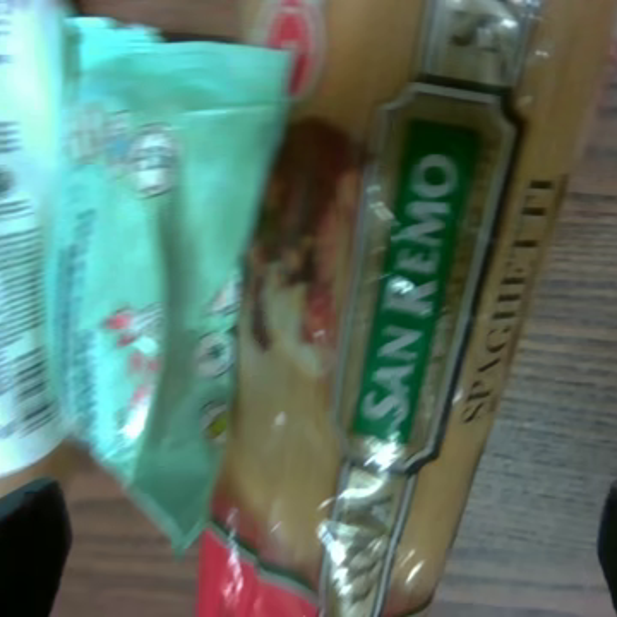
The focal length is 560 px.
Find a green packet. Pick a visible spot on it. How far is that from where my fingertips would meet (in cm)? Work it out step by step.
Where the fingertips would meet: at (329, 509), depth ≈ 9.5 cm
Green packet: at (177, 103), depth ≈ 11.1 cm
Ahead = object depth - fingertip depth = 11.1 - 9.5 = 1.6 cm
Right of the fingertips ≈ -3.1 cm
Down from the fingertips ≈ -7.5 cm
Distance = √(ahead² + right² + down²) = √(1.6² + (-3.1)² + (-7.5)²) = 8.3 cm
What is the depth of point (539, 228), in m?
0.11
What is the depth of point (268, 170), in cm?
11.2
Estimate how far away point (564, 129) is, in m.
0.10
